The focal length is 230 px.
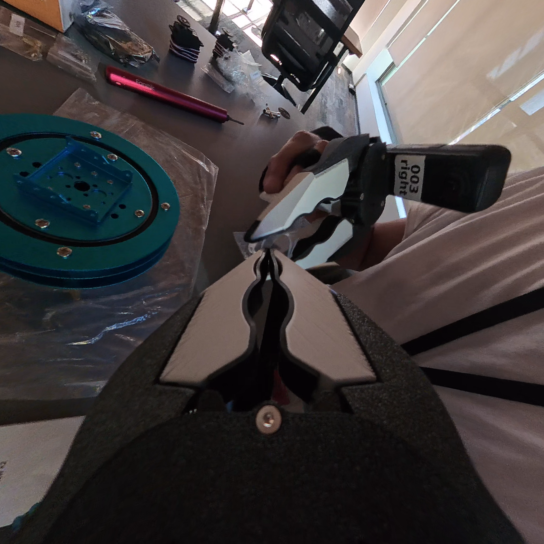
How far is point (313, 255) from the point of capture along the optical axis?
0.18 m

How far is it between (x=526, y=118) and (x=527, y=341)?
2275mm

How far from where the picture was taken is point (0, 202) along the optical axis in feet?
0.40

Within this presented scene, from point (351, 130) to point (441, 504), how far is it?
159.49 inches

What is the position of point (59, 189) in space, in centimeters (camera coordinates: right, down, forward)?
(-13.0, -5.0, 14.0)

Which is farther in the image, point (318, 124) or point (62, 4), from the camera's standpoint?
point (318, 124)

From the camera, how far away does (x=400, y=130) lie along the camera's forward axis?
8.752 feet

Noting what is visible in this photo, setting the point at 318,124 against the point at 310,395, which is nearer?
the point at 310,395

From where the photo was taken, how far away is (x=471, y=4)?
2522mm

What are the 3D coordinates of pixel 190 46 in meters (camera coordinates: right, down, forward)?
(-0.140, -0.389, 0.393)

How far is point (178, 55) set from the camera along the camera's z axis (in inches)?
15.71

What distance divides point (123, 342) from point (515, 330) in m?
0.34

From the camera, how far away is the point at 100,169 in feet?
0.52

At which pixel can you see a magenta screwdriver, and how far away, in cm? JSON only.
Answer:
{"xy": [173, 95], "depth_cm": 32.6}

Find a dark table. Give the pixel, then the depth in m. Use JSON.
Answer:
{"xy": [241, 141], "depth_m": 0.398}

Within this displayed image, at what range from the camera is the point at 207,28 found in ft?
7.24

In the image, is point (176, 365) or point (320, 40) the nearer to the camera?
point (176, 365)

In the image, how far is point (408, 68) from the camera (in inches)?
122.21

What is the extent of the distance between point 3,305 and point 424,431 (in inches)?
9.74
